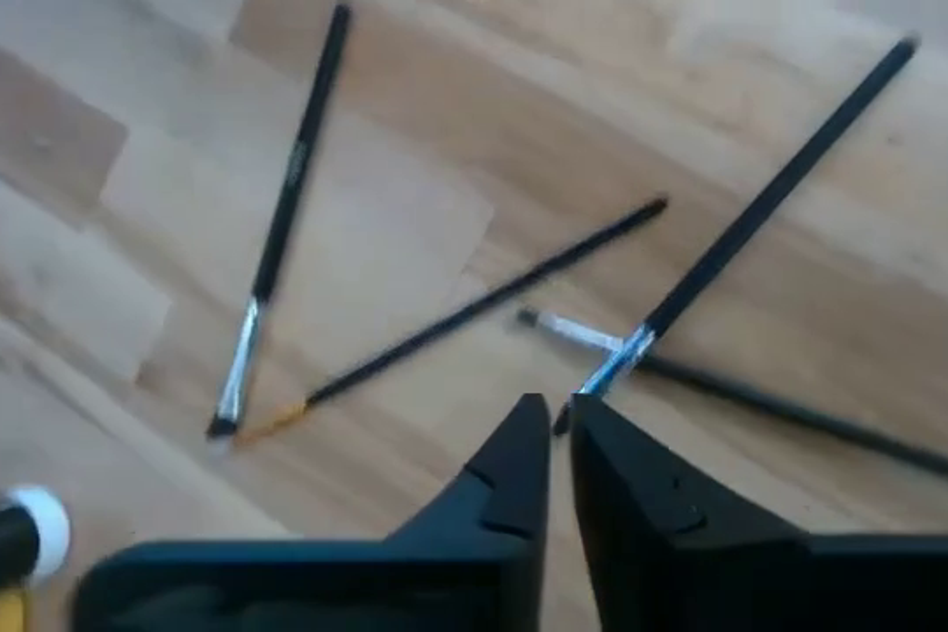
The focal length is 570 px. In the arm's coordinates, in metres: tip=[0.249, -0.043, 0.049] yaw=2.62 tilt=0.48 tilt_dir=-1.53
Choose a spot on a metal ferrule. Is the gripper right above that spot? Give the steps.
Metal ferrule: at (615, 357)
Going straight down, the gripper lands at: (601, 387)
Gap right in the image ≈ 0.004 m
Gap up in the image ≈ 0.009 m
Image right, in the arm's axes = (cos(yaw), sin(yaw)) = (cos(2.62), sin(2.62)) = (-0.867, 0.498)
Image up, in the arm's axes = (-sin(yaw), cos(yaw)) = (-0.498, -0.867)
Move = gap right × image right + gap up × image up = 0.004 × (-0.867, 0.498) + 0.009 × (-0.498, -0.867) = (-0.008, -0.006) m
New position = tip + move = (0.249, -0.043) + (-0.008, -0.006) = (0.241, -0.049) m
Length of the move = √((-0.008)² + (-0.006)²) = 0.010 m
Lined up (within 0.02 m)? 0.010 < 0.02, so yes
